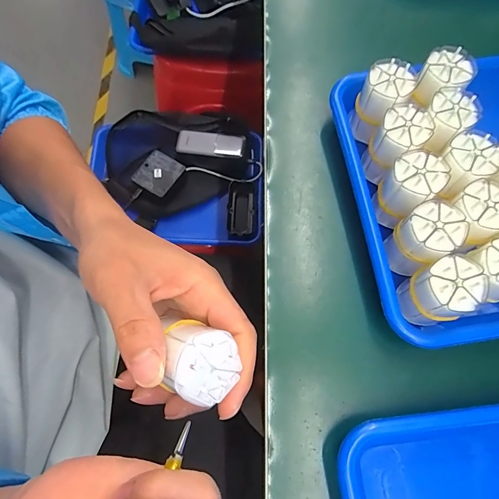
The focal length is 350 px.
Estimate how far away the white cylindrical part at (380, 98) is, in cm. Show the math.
Edges: (401, 61), (358, 141)
Actual size: about 7.7 cm
Size in pixels = sqrt((401 - 358)^2 + (141 - 61)^2) = 91 px
Depth = focal length * actual size / size in pixels = 350 * 7.7 / 91 = 29.6 cm
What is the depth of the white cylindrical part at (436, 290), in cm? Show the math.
Edges: (397, 291), (487, 291)
Actual size: about 6.3 cm
Size in pixels = 487 - 397 = 90 px
Depth = focal length * actual size / size in pixels = 350 * 6.3 / 90 = 24.5 cm
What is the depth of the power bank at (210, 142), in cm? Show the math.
Edges: (176, 141), (244, 148)
Actual size: about 12.8 cm
Size in pixels = sqrt((244 - 176)^2 + (148 - 141)^2) = 68 px
Depth = focal length * actual size / size in pixels = 350 * 12.8 / 68 = 65.9 cm
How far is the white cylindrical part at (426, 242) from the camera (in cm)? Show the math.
Edges: (388, 259), (465, 216)
Actual size: about 6.5 cm
Size in pixels = sqrt((465 - 388)^2 + (259 - 216)^2) = 88 px
Depth = focal length * actual size / size in pixels = 350 * 6.5 / 88 = 25.9 cm
